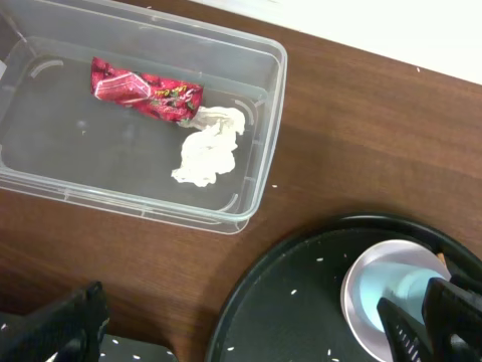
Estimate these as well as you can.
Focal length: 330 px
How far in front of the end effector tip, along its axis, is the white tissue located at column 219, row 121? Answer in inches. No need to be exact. About 12in.
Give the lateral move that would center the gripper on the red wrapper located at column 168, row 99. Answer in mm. Left 117mm.
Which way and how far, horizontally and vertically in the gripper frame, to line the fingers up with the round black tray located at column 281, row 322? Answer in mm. Right 14mm, down 215mm.
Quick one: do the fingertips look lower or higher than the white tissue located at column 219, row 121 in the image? Lower.
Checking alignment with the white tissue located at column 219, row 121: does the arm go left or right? Left.
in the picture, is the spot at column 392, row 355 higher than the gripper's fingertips No.
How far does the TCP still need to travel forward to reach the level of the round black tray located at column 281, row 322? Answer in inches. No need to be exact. About 7in.
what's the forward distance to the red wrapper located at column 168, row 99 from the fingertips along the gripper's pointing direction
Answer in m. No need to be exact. About 0.31m.
